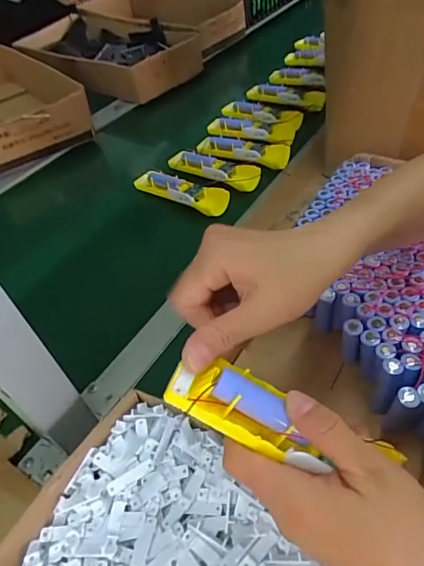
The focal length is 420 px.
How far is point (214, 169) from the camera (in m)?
0.677
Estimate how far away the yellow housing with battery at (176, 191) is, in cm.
65.4
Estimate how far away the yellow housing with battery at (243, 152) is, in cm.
72.1
